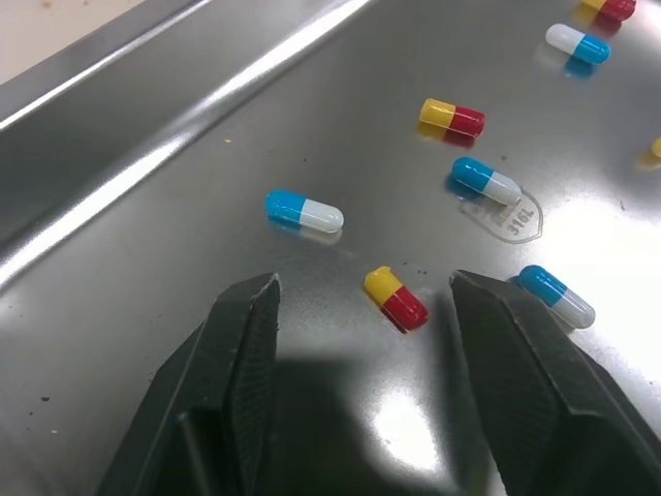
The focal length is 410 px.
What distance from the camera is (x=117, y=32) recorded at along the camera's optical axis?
0.113 m

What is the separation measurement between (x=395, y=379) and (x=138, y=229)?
0.257 feet

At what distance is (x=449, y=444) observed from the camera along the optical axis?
92 mm

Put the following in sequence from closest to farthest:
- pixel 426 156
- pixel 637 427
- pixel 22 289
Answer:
pixel 637 427
pixel 22 289
pixel 426 156

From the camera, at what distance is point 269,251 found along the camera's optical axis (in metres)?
0.110

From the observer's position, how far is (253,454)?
0.078 m

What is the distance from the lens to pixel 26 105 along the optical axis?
0.101m

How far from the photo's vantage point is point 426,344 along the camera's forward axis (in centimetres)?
10.1

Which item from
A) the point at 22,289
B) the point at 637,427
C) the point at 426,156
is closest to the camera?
the point at 637,427

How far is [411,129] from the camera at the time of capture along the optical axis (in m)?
0.128

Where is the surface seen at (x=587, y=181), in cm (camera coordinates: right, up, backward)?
(7.8, 2.2, -12.4)

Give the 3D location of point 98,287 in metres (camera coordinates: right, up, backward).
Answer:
(-0.060, -0.009, -0.104)

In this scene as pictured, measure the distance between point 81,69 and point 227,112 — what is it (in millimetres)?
40

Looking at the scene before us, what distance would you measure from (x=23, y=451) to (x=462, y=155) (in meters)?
0.135

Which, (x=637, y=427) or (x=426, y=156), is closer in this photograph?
(x=637, y=427)

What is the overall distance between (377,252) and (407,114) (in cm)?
5.0

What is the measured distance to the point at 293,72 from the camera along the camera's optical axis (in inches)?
5.37

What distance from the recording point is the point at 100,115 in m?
0.110

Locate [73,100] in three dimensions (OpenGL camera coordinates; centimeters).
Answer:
(-6.9, 4.0, -10.6)

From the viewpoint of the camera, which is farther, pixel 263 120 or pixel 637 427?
pixel 263 120

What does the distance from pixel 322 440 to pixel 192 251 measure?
58mm

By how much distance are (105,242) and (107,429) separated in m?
0.047

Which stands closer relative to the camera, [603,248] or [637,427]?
[637,427]
